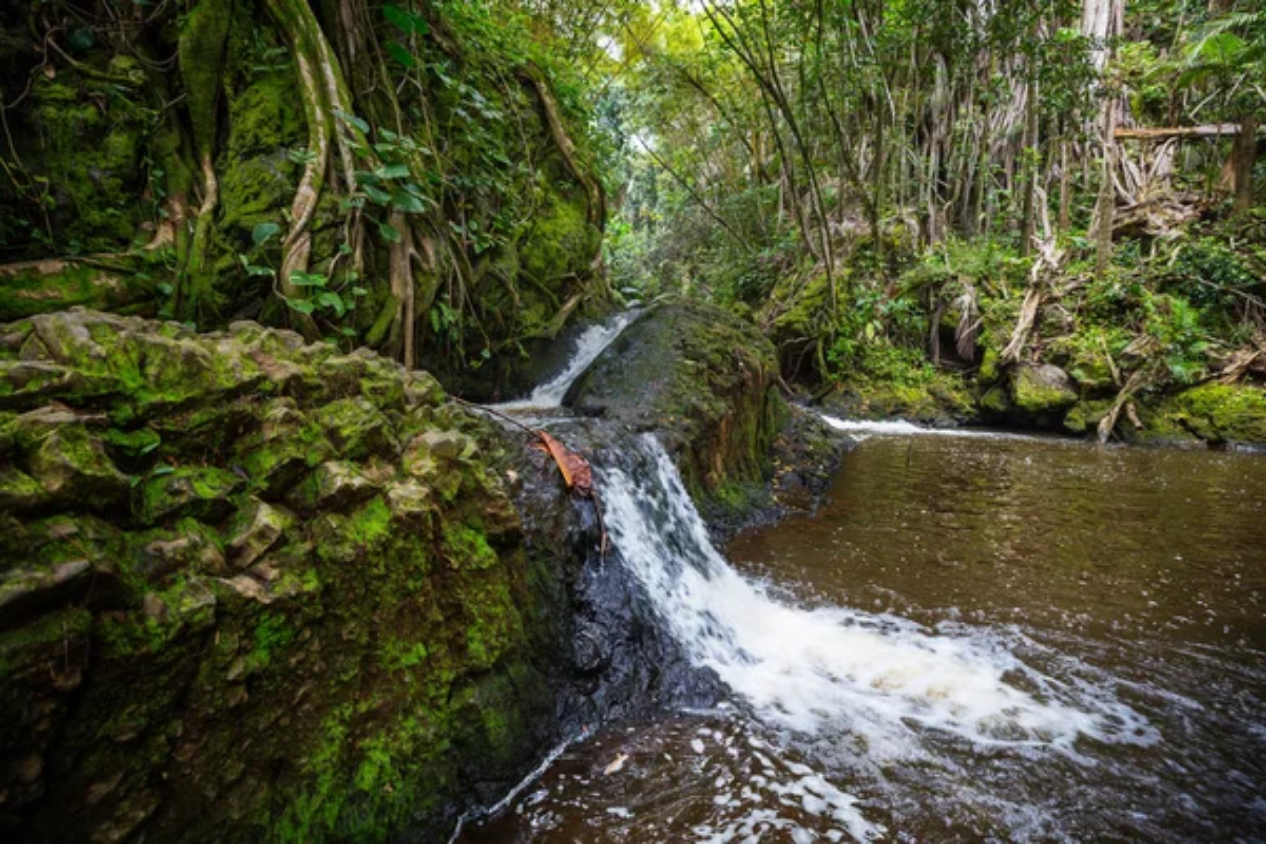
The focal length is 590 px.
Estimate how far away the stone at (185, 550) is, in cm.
156.4
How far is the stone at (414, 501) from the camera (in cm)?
213.9
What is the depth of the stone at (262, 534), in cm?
175.1
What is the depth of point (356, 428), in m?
2.19
